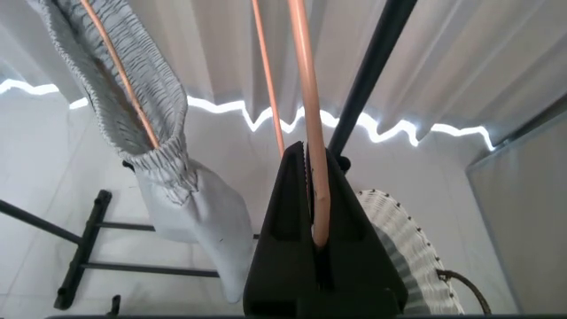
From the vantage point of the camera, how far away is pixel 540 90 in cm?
115.6

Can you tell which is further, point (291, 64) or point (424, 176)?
point (424, 176)

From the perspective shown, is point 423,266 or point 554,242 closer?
point 423,266

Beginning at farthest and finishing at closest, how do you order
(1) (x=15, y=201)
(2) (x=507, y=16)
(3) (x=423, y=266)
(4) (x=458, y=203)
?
1. (4) (x=458, y=203)
2. (1) (x=15, y=201)
3. (2) (x=507, y=16)
4. (3) (x=423, y=266)

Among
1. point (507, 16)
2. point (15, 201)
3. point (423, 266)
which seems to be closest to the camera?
point (423, 266)

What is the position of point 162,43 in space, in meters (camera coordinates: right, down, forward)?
(-0.446, -0.436, 1.069)

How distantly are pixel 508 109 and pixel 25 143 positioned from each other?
6.877 ft

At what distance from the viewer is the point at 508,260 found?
111.0 cm

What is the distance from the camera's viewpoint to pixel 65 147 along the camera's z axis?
119.7 centimetres

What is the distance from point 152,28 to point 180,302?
0.957 meters

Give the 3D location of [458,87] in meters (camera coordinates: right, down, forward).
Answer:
(0.742, -0.307, 1.197)

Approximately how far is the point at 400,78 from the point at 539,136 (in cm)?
54.7

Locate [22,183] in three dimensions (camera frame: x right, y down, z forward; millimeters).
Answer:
(-1013, 92, 1110)

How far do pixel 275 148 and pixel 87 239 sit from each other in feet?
2.599

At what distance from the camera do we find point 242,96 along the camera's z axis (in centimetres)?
131.5

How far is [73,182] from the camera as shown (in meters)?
1.130

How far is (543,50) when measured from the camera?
1.002m

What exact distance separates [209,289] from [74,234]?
495mm

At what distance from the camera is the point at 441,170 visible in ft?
4.401

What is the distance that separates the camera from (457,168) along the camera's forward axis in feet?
4.431

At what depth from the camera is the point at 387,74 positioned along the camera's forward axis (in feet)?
3.861

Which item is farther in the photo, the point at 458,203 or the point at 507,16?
the point at 458,203

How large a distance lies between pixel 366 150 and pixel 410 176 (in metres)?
0.231
